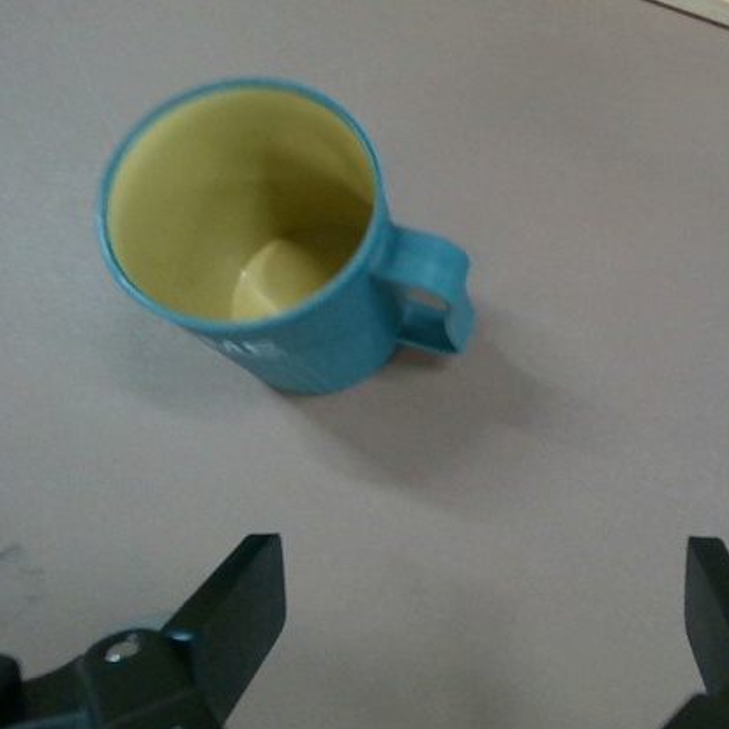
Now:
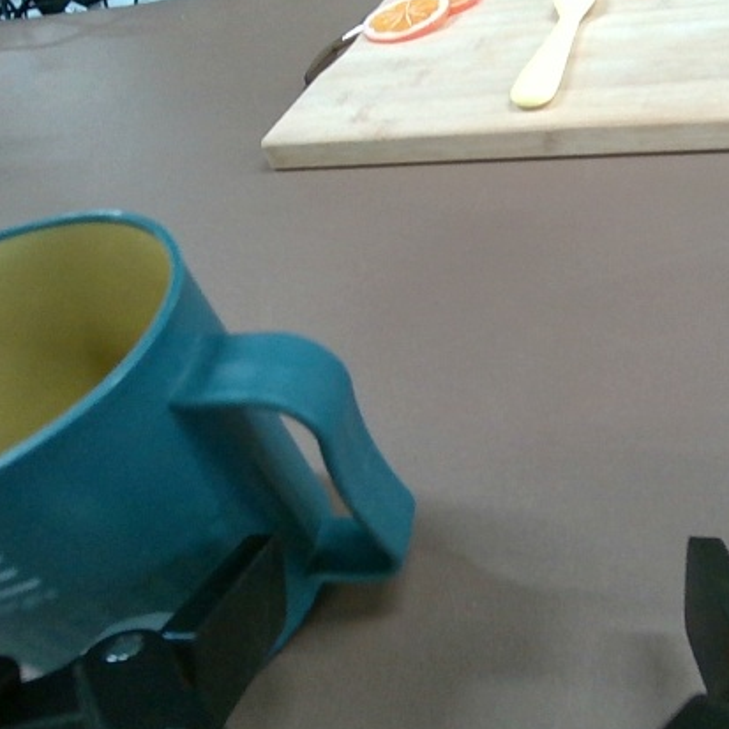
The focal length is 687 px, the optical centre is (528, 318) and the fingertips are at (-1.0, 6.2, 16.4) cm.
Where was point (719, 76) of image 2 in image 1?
out of view
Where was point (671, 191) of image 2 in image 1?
[720, 75]
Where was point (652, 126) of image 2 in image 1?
[728, 3]
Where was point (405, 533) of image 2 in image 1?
[466, 335]
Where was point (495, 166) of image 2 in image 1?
out of view
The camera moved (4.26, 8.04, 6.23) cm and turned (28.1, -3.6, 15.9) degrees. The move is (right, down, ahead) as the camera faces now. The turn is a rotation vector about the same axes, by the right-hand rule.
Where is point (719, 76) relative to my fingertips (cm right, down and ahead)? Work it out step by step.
Match in image 1: out of view, so can't triangulate
Depth by eye ≈ 32.5 cm
Right of the camera = (x − centre x) × depth / focal length = (719 − 528) × 32.5 / 687 = 9.0 cm
Down from the camera = (y − centre y) × depth / focal length = (76 − 318) × 32.5 / 687 = -11.4 cm
Offset = (right, down, depth) − fingertips = (9.0, -11.4, 32.5) − (-1.0, 6.2, 16.4) = (10.0, -17.6, 16.1) cm
Between the fingers? no
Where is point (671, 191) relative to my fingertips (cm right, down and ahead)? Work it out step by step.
Match in image 1: (720, 75)
Lens distortion: small
With the camera's turn undone = (720, 75) rotated by (-28.1, 3.6, -15.9) degrees = (729, 370)
Shift in y = 370 − 191 = 179 px
Pixels from centre = 370 − 318 = 52 px
Depth = (focal length × move down − pixels from centre × move ahead) / shift = (687 × 8.04 − 52 × 6.23) / 179 = (5523.48 − 323.96) / 179 = 5199.52 / 179 = 29.0 cm
Right of the camera = (x − centre x) × depth / focal length = (671 − 528) × 29.0 / 687 = 6.0 cm
Down from the camera = (y − centre y) × depth / focal length = (191 − 318) × 29.0 / 687 = -5.4 cm
Offset = (right, down, depth) − fingertips = (6.0, -5.4, 29.0) − (-1.0, 6.2, 16.4) = (7.0, -11.6, 12.6) cm
Between the fingers? no
